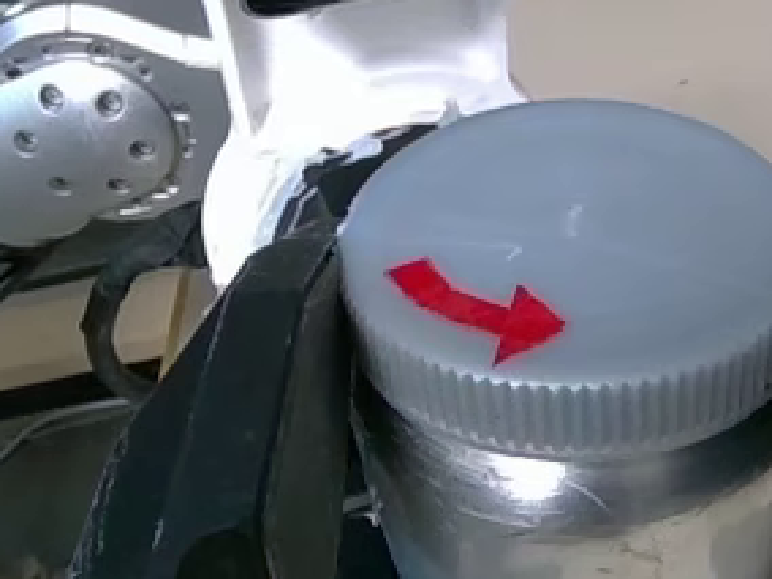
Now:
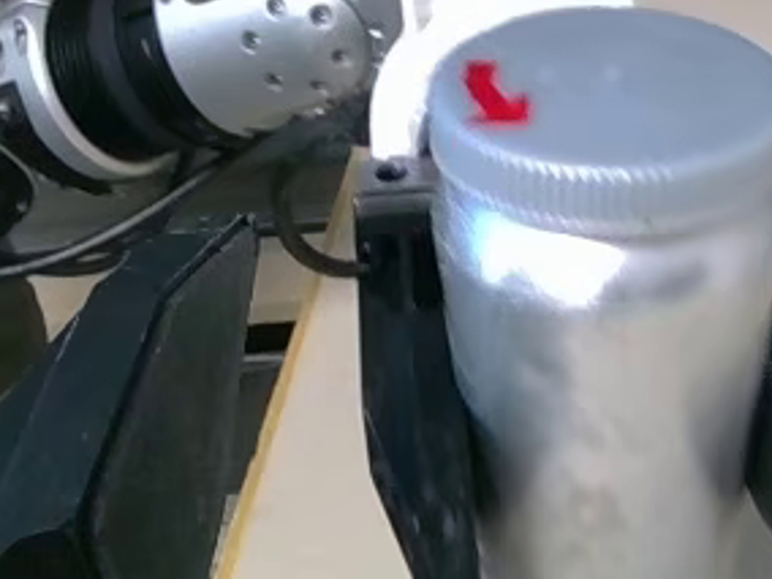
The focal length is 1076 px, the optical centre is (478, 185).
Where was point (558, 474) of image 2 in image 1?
out of view
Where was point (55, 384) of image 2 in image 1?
on the gripper
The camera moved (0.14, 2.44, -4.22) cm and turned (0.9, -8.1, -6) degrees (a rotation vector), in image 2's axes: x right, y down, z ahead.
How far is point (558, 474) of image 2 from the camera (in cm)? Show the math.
Match in image 1: out of view, so can't triangulate
Estimated depth ≈ 15.6 cm
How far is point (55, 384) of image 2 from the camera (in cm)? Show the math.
Match in image 1: it moves with the camera, so can't triangulate
Estimated depth ≈ 8.8 cm
